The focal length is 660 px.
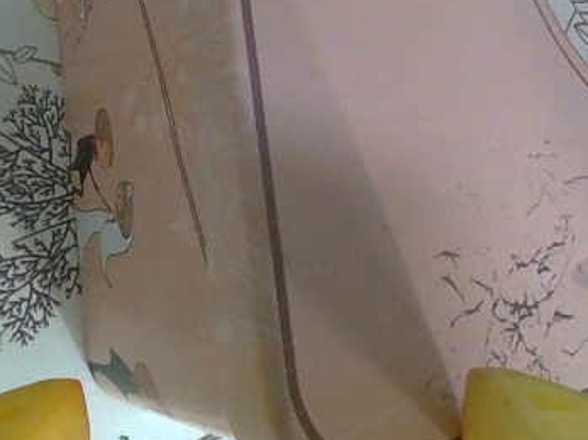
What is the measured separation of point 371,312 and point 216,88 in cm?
3.7

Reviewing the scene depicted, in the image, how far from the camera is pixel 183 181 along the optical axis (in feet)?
0.329

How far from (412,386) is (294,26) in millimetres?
53

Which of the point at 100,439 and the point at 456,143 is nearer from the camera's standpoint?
the point at 456,143

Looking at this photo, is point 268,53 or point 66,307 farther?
point 66,307

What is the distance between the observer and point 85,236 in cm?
14.6

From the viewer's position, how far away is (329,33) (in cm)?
9.6

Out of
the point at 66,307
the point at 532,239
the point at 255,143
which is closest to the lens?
the point at 255,143

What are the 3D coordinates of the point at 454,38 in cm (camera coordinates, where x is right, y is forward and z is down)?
(2.7, 10.9, -3.0)

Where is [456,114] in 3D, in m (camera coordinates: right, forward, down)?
(0.026, 0.107, -0.017)

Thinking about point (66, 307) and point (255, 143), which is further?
point (66, 307)

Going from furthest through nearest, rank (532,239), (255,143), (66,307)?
(66,307), (532,239), (255,143)

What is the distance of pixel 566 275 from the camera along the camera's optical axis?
117 millimetres

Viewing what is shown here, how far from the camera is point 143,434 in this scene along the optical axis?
15.9 cm

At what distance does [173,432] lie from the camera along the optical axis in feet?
0.535

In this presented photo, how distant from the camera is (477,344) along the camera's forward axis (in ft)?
0.338

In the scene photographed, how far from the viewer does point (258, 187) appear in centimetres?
8.6

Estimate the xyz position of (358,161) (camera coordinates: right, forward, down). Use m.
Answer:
(0.009, 0.095, -0.008)

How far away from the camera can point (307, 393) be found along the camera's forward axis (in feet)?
0.279

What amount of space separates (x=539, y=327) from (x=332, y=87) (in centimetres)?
5.3

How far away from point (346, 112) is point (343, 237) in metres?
0.018

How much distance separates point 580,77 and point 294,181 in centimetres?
7.1

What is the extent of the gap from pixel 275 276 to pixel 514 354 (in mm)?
46
